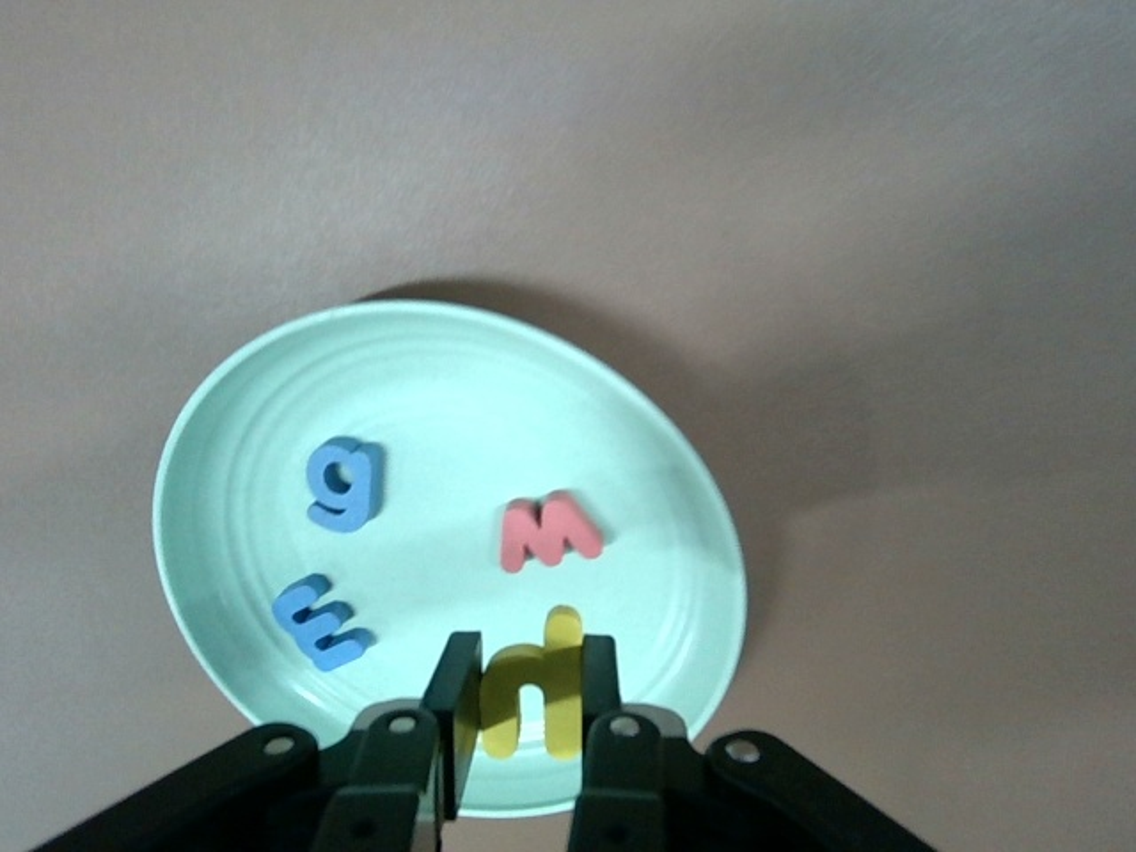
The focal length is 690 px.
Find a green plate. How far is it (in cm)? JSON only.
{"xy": [487, 412], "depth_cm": 22.4}
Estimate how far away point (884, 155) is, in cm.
18.8
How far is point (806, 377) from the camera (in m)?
0.21
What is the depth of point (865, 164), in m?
0.19
